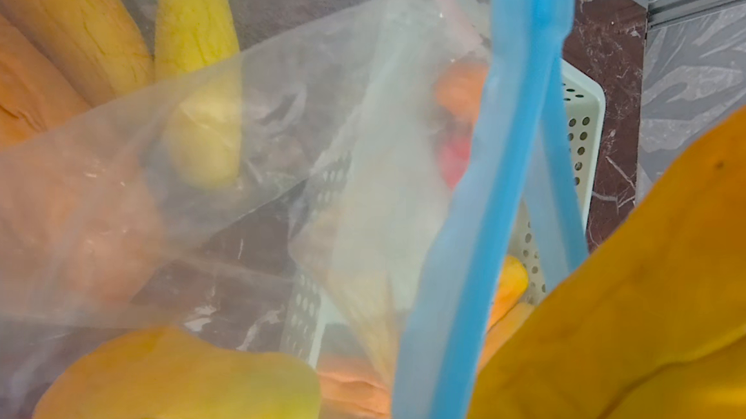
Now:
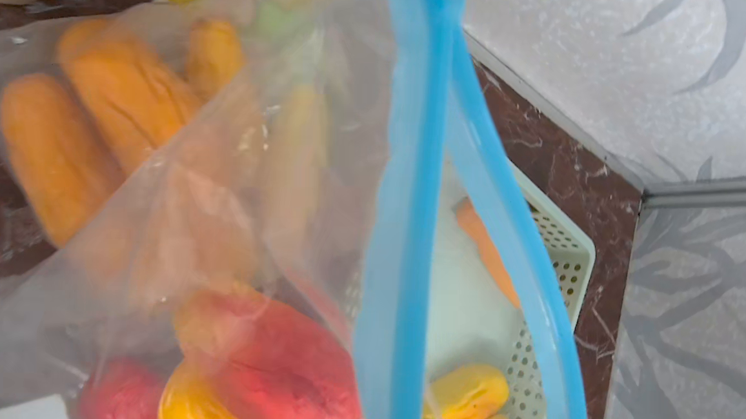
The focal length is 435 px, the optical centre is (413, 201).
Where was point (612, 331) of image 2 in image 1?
[630, 175]
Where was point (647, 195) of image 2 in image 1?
[653, 11]
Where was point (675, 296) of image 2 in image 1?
[695, 120]
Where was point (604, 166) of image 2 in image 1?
out of view
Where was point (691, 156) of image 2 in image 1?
out of view
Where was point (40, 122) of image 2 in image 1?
out of view
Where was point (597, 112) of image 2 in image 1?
out of view
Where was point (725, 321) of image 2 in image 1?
out of view
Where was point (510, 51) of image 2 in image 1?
out of view
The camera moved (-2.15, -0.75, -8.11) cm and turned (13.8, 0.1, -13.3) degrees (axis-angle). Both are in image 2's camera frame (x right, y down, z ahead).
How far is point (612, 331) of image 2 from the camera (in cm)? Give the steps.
In image 1: (630, 175)
Lens distortion: small, but non-square pixels can throw off triangulation
Depth by eye ≈ 67.4 cm
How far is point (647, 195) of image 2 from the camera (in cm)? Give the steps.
In image 1: (653, 11)
Lens distortion: small, but non-square pixels can throw off triangulation
Depth by eye ≈ 78.5 cm
